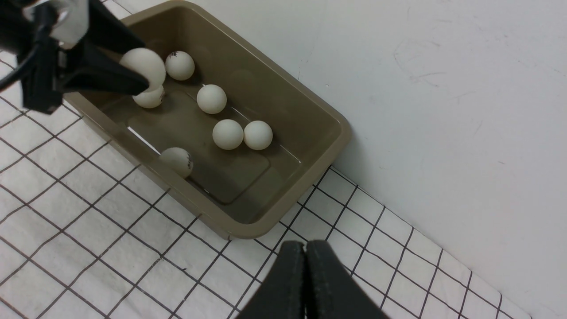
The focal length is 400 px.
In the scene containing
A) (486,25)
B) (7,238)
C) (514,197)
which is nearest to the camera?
(486,25)

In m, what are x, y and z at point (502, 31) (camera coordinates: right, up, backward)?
(0.189, 0.121, -0.362)

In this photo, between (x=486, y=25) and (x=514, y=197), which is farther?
(x=514, y=197)

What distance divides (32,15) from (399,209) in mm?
467

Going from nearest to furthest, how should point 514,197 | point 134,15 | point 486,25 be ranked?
point 486,25, point 514,197, point 134,15

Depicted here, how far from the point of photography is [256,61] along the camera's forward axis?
0.518 m

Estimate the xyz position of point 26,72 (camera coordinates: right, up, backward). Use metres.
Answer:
(-0.180, 0.064, -0.273)

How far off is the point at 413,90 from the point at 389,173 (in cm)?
13.0

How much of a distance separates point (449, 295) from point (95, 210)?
44.0cm

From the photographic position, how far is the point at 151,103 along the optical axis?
52.4 cm

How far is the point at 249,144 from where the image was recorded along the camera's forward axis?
0.537 m

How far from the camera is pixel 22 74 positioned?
272 mm

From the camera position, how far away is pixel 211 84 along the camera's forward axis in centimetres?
54.8

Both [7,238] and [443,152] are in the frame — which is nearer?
[7,238]

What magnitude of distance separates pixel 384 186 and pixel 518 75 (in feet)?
0.741

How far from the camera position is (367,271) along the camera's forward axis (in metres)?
0.501

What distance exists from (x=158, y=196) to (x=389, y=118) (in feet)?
0.949

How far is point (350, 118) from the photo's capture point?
1.693ft

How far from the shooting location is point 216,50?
540 millimetres

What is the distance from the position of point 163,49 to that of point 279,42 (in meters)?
0.170

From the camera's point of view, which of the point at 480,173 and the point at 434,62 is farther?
the point at 480,173

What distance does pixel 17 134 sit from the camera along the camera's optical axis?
45.9 centimetres

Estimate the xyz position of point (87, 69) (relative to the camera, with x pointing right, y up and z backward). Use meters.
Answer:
(-0.152, 0.072, -0.300)
